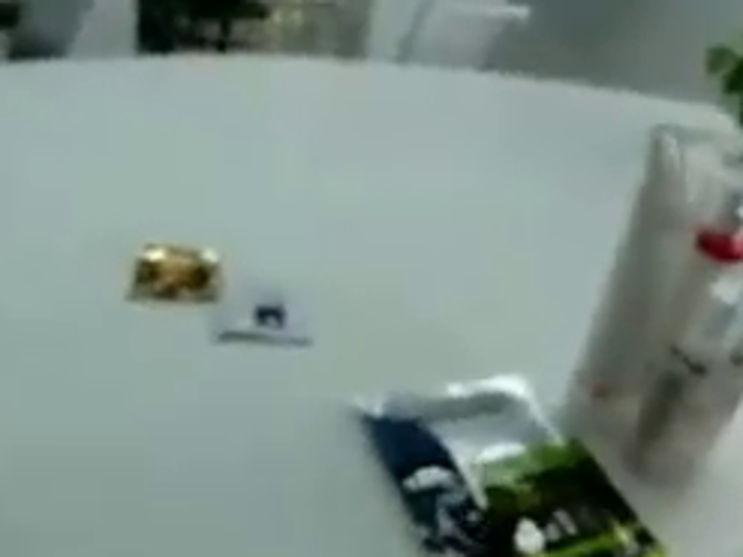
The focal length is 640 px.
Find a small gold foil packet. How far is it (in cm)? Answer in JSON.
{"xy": [172, 275], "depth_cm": 45.7}
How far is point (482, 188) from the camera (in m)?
0.69
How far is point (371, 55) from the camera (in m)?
2.93
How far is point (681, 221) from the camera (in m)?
0.30
